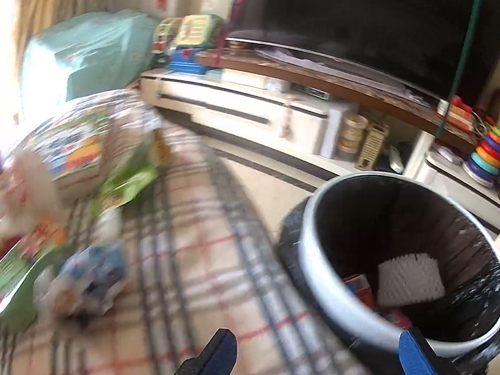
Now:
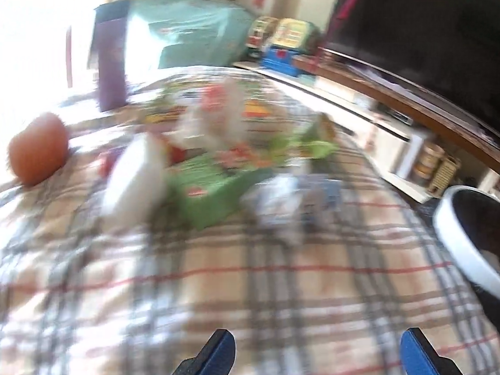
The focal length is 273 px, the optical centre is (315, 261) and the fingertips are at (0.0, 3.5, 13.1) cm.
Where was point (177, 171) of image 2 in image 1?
out of view
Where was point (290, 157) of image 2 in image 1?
[105, 208]
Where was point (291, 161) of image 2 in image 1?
[104, 214]
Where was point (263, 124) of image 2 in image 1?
[84, 172]
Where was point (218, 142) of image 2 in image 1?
[31, 221]
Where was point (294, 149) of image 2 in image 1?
[108, 197]
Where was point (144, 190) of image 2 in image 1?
out of view
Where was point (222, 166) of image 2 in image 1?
[26, 257]
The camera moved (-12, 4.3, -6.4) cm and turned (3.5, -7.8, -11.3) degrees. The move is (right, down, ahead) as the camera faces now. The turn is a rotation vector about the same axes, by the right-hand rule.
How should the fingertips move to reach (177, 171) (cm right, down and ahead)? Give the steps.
Same point in image 1: out of view, so can't triangulate
Estimated depth ≈ 18.4 cm
Right of the camera ≈ -10.7 cm
Down from the camera ≈ -7.0 cm
From the fingertips = (right, down, depth) - fingertips = (-10.7, -7.0, 18.4) - (0.0, 3.5, 13.1) = (-10.7, -10.5, 5.3) cm
Between the fingers? no
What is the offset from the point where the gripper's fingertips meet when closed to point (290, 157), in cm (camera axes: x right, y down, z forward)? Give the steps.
Same point in image 1: (105, 208)
Lens distortion: too large to triangulate
Estimated depth ≈ 27.4 cm
Right of the camera ≈ -2.7 cm
Down from the camera ≈ -11.1 cm
From the fingertips = (right, down, depth) - fingertips = (-2.7, -11.1, 27.4) - (0.0, 3.5, 13.1) = (-2.7, -14.6, 14.3) cm
Between the fingers? no
